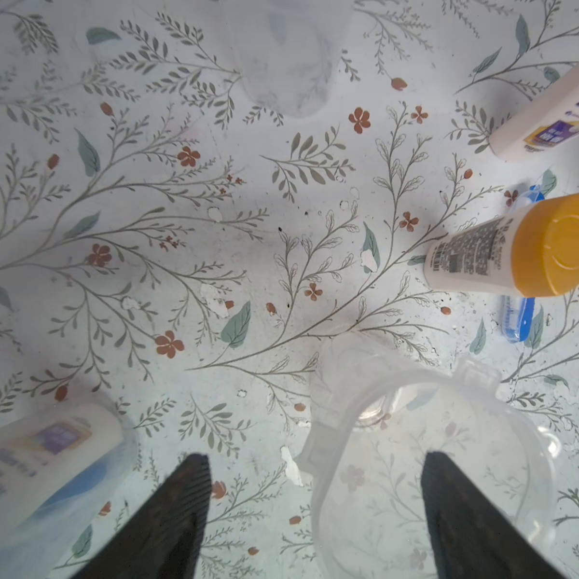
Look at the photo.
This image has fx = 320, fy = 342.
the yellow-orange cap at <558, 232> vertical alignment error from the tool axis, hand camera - up 4.7cm
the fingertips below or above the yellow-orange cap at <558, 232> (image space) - below
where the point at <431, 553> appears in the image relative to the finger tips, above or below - below
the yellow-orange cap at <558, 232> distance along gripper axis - 6.4cm
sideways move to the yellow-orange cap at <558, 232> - right 9.5cm
